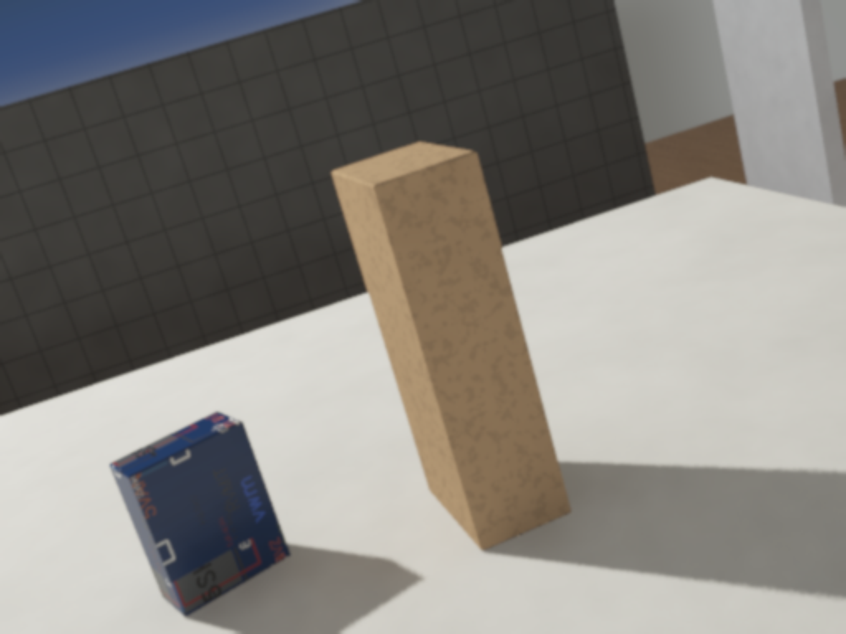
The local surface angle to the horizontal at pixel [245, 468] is 90 degrees.
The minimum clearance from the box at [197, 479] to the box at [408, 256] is 63 mm.
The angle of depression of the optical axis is 17 degrees.
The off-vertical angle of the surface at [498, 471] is 0 degrees.
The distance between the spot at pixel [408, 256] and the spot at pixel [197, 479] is 124 mm.
